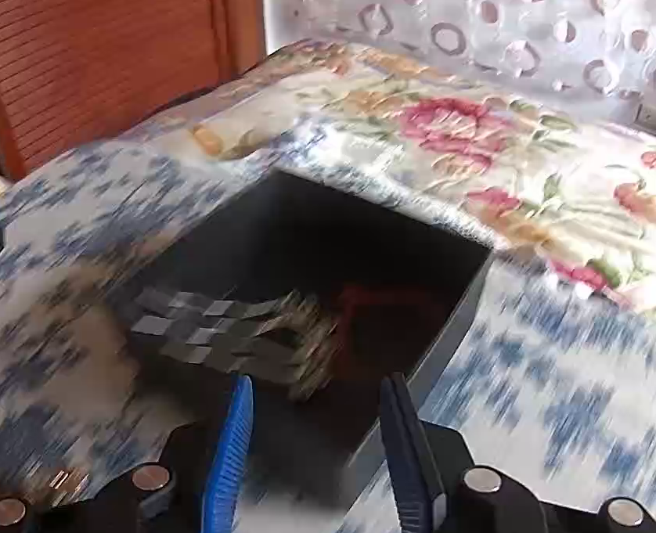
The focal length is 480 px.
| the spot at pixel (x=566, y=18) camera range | 152.2 cm |
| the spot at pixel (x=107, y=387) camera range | 22.3 cm |
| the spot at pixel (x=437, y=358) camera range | 19.0 cm |
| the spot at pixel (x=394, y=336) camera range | 23.8 cm |
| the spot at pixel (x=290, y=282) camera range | 27.0 cm |
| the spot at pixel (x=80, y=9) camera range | 80.5 cm |
